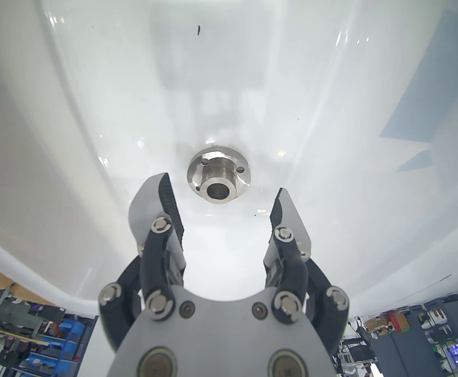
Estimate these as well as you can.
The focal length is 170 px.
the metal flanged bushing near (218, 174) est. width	5.3 cm
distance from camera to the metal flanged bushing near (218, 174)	13.3 cm
